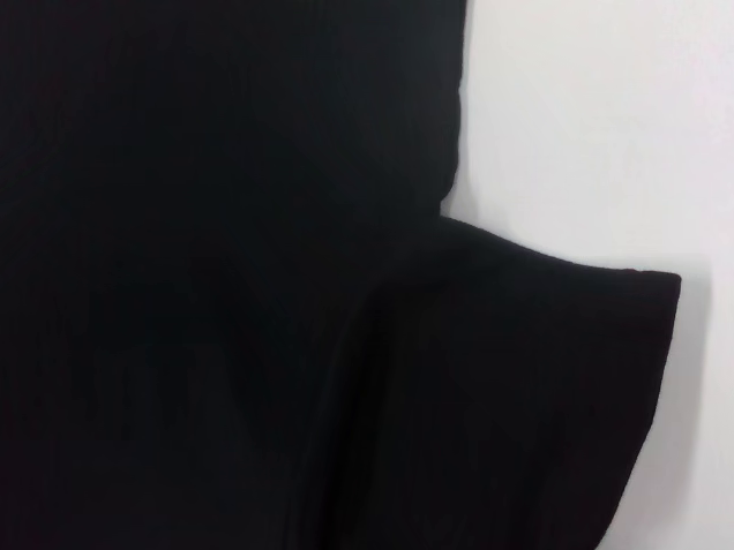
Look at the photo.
Prompt: Compute the depth of the spot at pixel (590, 379) in camera coordinates. Use cm. Tell me briefly.
Response: Looks like 21.2 centimeters.

Prompt: Checking: how far is the spot at pixel (62, 481) from my camera right now? Use cm. Tell me briefly.
Response: Roughly 24.1 centimeters.

Prompt: Where along the depth axis is the spot at pixel (245, 505), counting from the camera? Use cm. Tell me briefly.
Response: 22.6 centimeters, roughly.

Prompt: The spot at pixel (177, 309) — depth? Use cm. Tell me briefly.
Response: 25.5 centimeters or so.

Prompt: Measure the spot at pixel (590, 379) to the spot at pixel (169, 376), straight line. Use cm. Tell me briefly.
Response: Approximately 14.1 centimeters.

Prompt: How far from the camera would you say the spot at pixel (626, 489) is? Use cm. Tell me briefly.
Response: 19.9 centimeters from the camera.

